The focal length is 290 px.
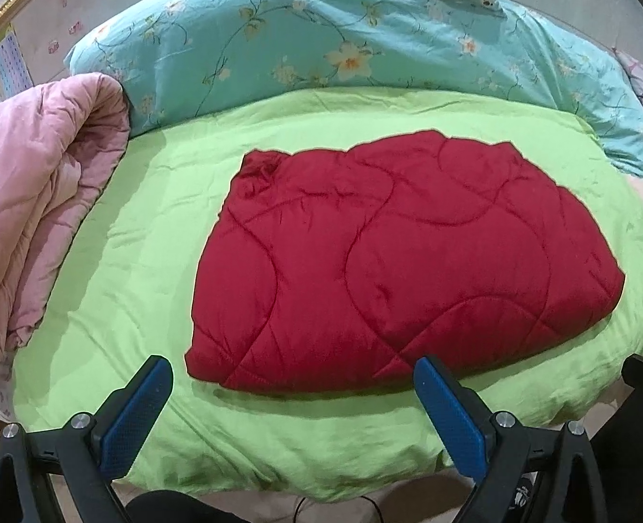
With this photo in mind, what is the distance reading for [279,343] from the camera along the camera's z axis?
0.737 feet

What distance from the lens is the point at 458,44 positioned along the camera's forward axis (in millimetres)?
525

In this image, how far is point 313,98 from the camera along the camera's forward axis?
0.601m

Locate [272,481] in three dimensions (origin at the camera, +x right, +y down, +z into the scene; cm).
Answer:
(-4.5, 22.6, 23.9)

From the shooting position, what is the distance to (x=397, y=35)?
1.670ft

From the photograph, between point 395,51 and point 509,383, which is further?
point 395,51

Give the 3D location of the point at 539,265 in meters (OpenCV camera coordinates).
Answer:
(0.210, 0.002, 0.226)

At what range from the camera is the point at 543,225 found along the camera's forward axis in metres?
0.250

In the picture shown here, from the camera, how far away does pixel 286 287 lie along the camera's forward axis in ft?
0.800

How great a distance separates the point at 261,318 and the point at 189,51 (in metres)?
0.620

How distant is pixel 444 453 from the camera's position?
23.9 cm

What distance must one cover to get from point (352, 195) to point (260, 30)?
48.4cm

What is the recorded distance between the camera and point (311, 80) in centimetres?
59.2

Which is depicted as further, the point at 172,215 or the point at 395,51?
the point at 395,51

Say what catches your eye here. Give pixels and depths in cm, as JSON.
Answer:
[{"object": "turquoise floral duvet", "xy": [308, 47], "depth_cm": 52.3}, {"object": "lime-green sheet", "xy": [131, 247], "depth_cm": 41.5}, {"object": "red quilted garment", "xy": [403, 266], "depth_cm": 23.9}]

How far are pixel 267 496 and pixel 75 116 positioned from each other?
2.947 ft

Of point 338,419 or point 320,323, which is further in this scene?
point 338,419

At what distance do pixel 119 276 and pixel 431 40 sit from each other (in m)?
0.810
